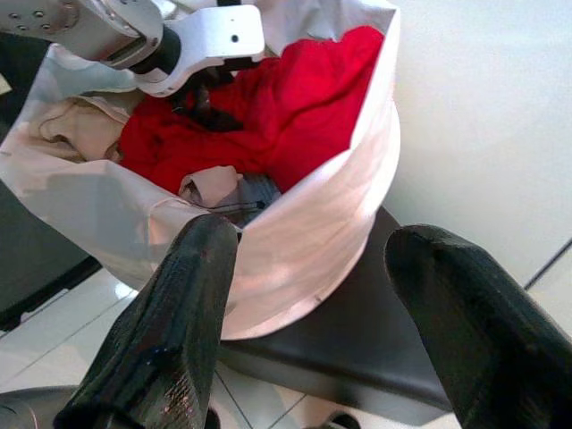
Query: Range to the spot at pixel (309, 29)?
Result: ~42.5 cm
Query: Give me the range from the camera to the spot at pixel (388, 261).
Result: ~10.6 cm
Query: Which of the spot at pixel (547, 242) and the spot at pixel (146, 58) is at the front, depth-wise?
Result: The spot at pixel (146, 58)
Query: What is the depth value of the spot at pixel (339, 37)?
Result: ~40.7 cm
